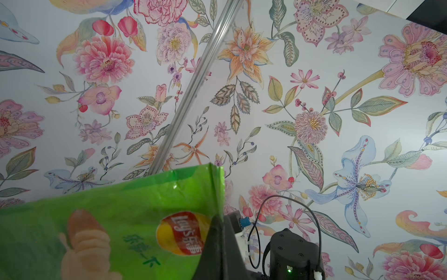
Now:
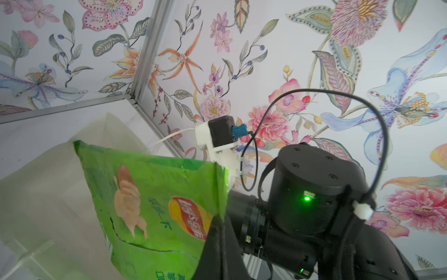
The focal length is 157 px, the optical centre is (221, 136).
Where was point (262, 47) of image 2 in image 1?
[252, 143]
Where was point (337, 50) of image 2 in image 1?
[303, 146]
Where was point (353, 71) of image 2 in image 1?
[318, 159]
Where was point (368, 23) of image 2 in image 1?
[318, 131]
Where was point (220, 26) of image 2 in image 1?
[221, 129]
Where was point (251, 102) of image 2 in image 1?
[250, 182]
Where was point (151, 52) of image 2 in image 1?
[168, 145]
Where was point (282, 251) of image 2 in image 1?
moved
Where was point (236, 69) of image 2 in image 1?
[235, 158]
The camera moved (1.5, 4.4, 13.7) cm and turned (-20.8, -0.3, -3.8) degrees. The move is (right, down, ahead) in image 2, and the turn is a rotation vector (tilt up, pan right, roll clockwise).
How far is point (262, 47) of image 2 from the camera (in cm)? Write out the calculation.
Match in image 1: (252, 143)
Lens distortion: small, but non-square pixels can throw off triangulation
Depth ~ 41.7 cm
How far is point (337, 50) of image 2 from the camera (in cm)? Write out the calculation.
Match in image 1: (303, 146)
Lens distortion: small, but non-square pixels can throw off triangulation
Depth ~ 34.8 cm
